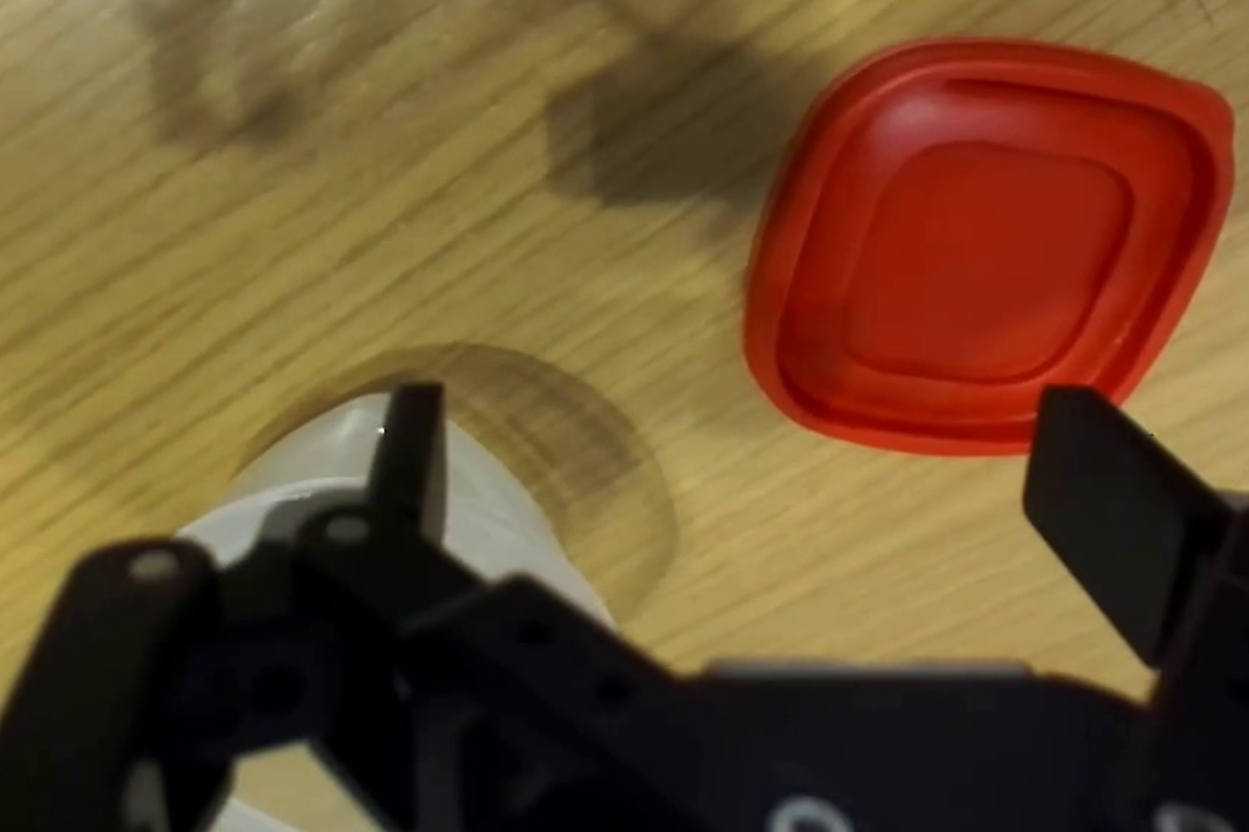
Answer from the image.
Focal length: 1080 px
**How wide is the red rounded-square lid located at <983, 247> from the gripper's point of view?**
Approx. 11.5 cm

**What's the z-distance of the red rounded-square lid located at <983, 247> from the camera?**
Approx. 28.1 cm

